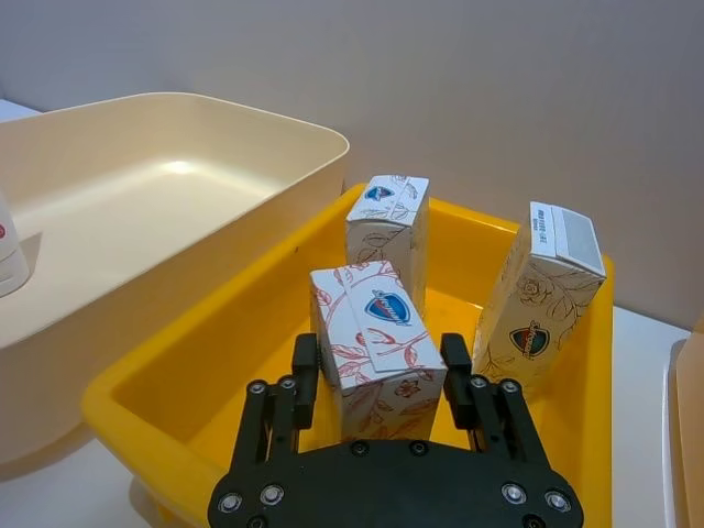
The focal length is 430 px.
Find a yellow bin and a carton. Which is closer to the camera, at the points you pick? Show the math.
Yellow bin: pixel (165, 407), depth ≈ 18.9 cm
Carton: pixel (385, 369), depth ≈ 13.7 cm
Depths: 13.7 < 18.9
Closer: carton
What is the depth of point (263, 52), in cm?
39.7
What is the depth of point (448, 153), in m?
0.361
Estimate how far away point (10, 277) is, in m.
0.292
